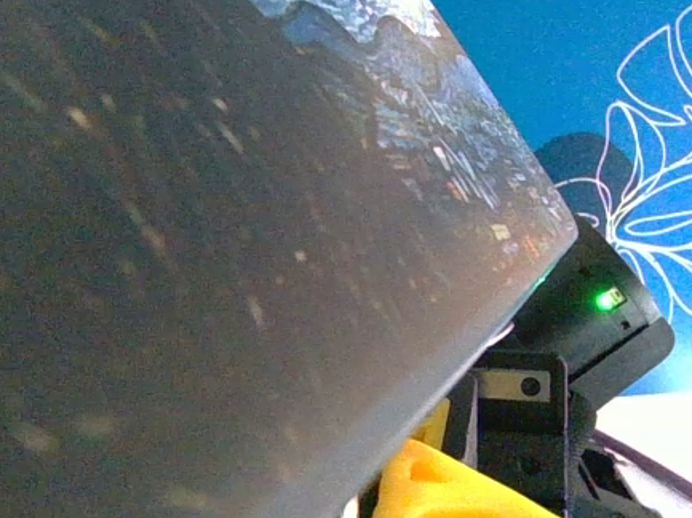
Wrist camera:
### Is the separation between the surface at (389, 493) and the camera under 5cm?
Nope.

### How far does the camera sit from the surface at (681, 114)? A rough figure will do. Tell me briefly.
60cm from the camera.

### what is distance of the surface at (531, 115) to the camera
A rough figure will do. Tell me briefly.
Approximately 60cm.

### Could you estimate how far the surface at (675, 418) is from the camera? A rough figure will do. Tell me briefly.
I'd estimate 65cm.

### Roughly how far is the surface at (593, 184) from the surface at (531, 115) in the actual scene? A rough figure will do. Tell me briefly.
Estimated: 9cm.

